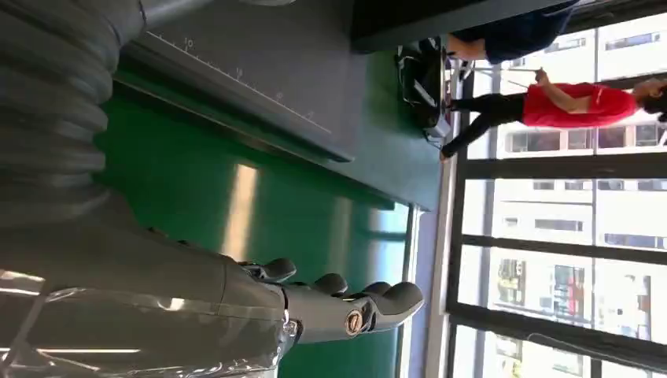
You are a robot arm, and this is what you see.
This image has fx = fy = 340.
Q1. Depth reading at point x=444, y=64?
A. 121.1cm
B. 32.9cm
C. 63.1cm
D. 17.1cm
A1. C

